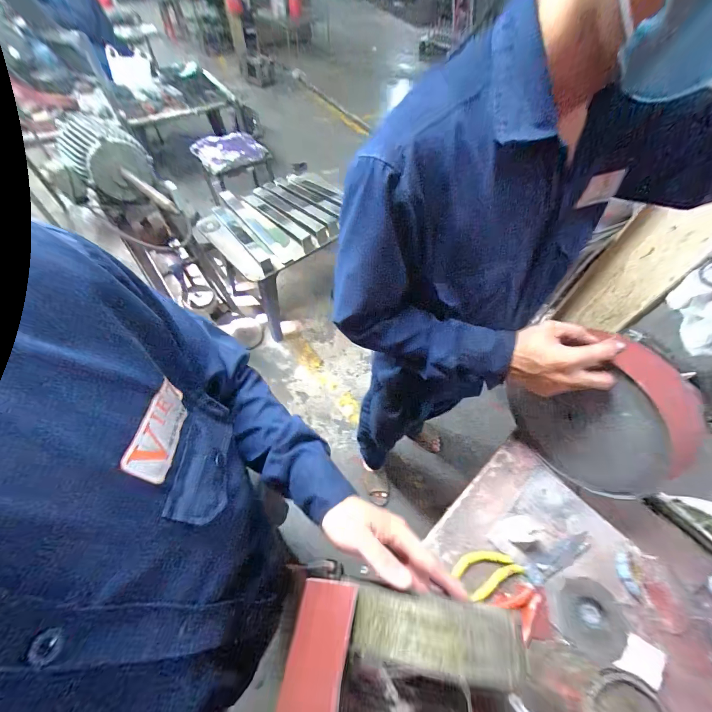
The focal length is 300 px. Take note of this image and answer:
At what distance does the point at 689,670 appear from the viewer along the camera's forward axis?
0.40 m

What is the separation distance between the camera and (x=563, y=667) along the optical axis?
351mm

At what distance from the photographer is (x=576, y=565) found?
46.3 centimetres

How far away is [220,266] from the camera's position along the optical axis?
212.7cm

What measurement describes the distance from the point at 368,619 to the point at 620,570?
1.467 feet

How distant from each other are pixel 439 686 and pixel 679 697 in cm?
30.9

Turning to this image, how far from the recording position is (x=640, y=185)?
1.558 ft

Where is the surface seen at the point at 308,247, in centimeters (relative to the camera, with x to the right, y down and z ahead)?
(-22.8, -52.4, 147.0)

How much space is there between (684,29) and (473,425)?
1.38 meters

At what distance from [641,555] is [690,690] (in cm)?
14.7

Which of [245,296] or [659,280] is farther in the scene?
[245,296]

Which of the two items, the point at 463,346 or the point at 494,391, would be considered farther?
the point at 494,391

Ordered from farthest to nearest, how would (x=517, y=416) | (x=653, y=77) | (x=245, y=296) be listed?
(x=245, y=296)
(x=517, y=416)
(x=653, y=77)

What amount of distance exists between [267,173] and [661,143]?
1885 mm

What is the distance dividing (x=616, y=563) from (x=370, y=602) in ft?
1.46

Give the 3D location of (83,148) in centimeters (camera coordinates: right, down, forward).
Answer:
(-93.0, -70.8, 104.2)

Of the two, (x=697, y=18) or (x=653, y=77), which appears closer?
(x=697, y=18)

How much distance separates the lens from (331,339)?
1853 mm

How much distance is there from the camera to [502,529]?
478mm

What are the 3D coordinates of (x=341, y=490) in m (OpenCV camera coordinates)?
(-0.016, 0.146, 0.330)

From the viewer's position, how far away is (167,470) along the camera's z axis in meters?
0.23

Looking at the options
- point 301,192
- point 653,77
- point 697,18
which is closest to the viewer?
point 697,18

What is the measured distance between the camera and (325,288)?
201.4 cm
